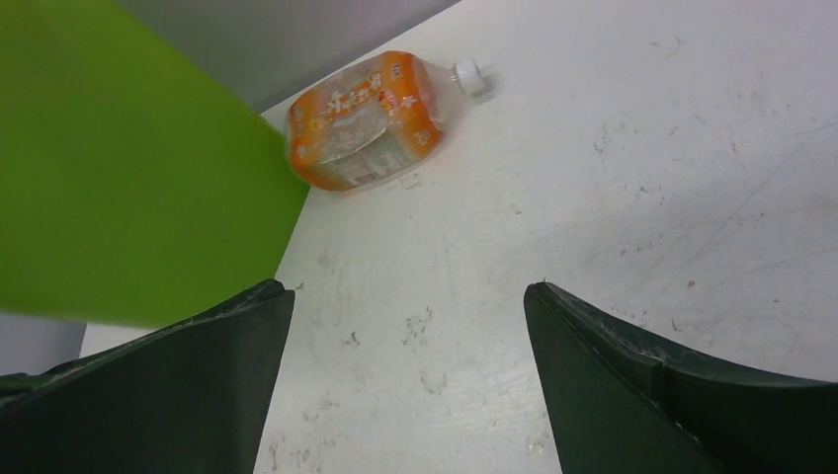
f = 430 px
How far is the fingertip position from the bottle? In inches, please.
About 10.8 inches.
